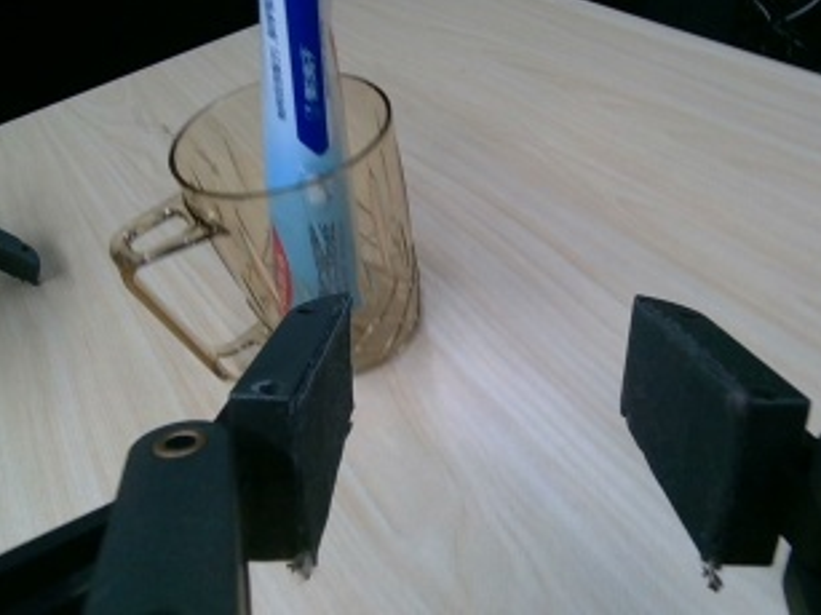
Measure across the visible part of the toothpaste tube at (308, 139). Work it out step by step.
Actual size ≈ 2.6 cm
Edges: (265, 143), (342, 137)
Apparent size = √((342 − 265)² + (143 − 137)²) = 77 px
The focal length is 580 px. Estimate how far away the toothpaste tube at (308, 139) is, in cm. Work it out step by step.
Distance = focal length × actual size ÷ apparent size = 580 × 2.6 ÷ 77 = 19.6 cm
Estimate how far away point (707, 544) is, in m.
0.076
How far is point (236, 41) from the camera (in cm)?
50.2
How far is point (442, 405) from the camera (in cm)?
23.5
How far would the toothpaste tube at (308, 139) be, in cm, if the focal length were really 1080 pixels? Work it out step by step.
Distance = focal length × actual size ÷ apparent size = 1080 × 2.6 ÷ 77 = 36.5 cm
